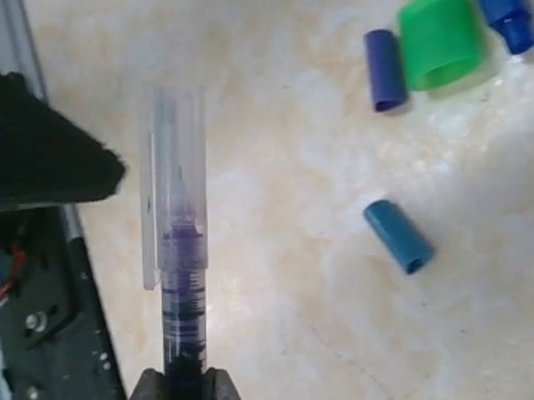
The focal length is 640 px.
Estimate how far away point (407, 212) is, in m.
0.25
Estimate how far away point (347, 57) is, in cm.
27.3
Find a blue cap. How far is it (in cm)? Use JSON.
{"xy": [390, 94], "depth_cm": 24.8}
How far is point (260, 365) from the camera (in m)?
0.30
